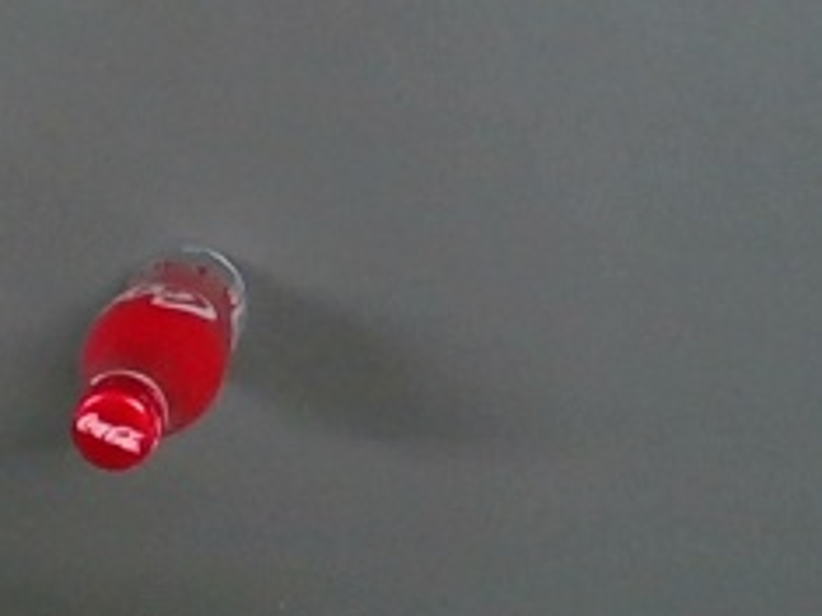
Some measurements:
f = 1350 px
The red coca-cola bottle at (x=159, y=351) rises 18.6cm from the work surface.
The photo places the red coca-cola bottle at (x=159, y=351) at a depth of 46.5cm.
